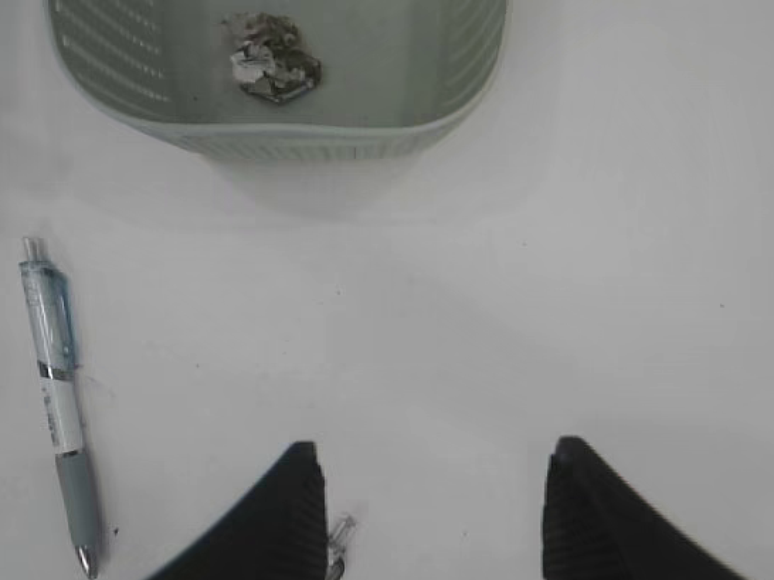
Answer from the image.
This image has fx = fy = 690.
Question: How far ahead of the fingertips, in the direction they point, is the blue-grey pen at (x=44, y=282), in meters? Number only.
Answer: 0.185

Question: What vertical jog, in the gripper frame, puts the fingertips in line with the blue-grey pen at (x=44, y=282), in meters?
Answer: 0.040 down

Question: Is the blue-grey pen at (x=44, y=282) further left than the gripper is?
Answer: yes

